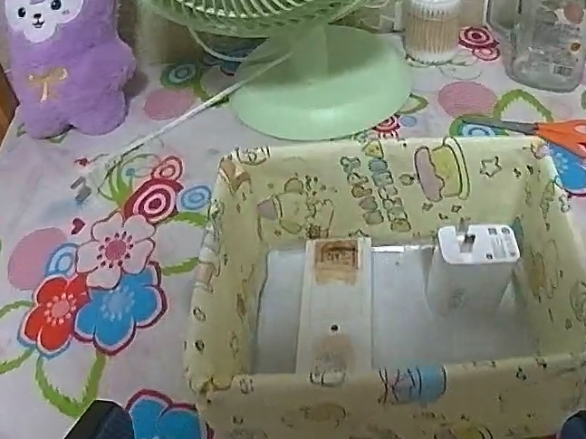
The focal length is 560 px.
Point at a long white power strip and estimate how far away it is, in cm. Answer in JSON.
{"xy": [331, 307], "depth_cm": 33.8}
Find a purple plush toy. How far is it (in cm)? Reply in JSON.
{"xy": [57, 27], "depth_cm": 43.3}
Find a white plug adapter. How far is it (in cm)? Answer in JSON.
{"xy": [470, 268], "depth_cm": 31.3}
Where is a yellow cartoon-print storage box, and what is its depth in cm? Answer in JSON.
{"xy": [389, 415], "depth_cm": 25.1}
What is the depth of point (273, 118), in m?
0.484
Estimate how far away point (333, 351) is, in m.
0.318
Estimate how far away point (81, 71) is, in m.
0.460
